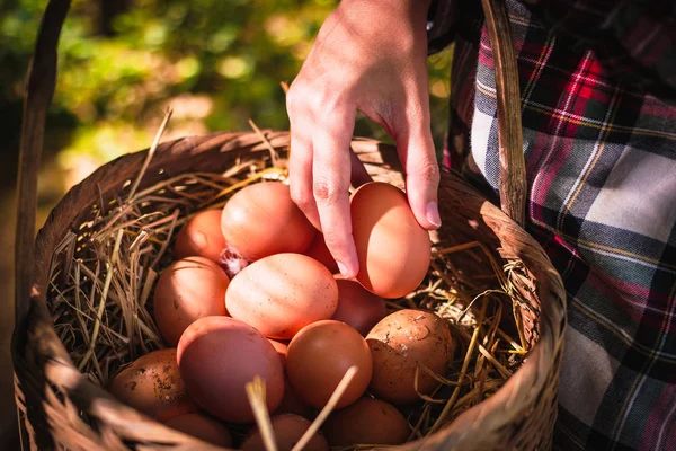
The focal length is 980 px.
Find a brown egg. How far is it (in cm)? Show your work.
Location: (388, 240)
Opposite edges: (373, 182), (402, 295)
Size in pixels = √((402 − 373)² + (295 − 182)²) = 117 px
Physical size ≈ 5.5 cm
Depth = focal length × physical size / size in pixels = 980 × 5.5 / 117 = 46.1 cm
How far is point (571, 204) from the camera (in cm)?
45.3
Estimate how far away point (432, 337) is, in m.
0.457
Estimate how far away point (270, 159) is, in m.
0.552
